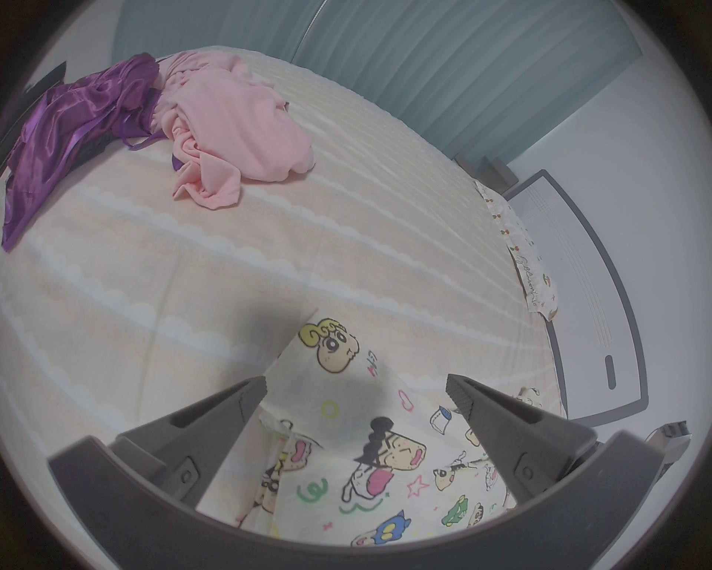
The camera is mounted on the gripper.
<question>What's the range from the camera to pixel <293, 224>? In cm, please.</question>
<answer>Around 18.9 centimetres.</answer>
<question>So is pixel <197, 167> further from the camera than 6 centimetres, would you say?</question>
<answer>yes</answer>
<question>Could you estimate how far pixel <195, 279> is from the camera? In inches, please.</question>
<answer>4.8 inches, roughly.</answer>
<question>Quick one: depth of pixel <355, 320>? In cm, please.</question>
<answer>About 17.9 centimetres from the camera.</answer>
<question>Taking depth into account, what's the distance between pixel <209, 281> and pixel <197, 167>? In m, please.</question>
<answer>About 0.104 metres.</answer>
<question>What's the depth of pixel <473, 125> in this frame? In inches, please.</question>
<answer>It's roughly 38.3 inches from the lens.</answer>
